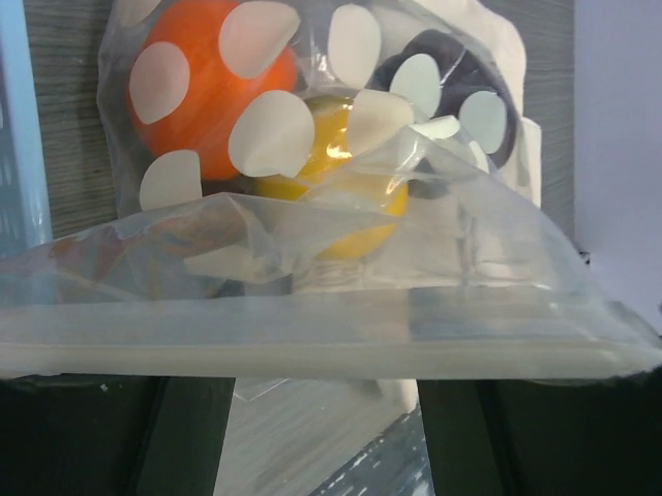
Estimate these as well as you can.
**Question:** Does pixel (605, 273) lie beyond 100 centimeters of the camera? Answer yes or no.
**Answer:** no

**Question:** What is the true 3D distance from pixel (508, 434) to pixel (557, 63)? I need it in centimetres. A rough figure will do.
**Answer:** 61 centimeters

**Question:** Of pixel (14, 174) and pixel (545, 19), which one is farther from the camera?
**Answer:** pixel (545, 19)

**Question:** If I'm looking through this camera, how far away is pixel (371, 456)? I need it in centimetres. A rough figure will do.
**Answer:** 34 centimeters

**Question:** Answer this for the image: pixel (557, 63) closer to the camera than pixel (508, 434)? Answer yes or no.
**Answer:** no

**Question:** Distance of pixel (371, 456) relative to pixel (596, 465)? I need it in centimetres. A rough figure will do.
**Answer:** 32 centimeters

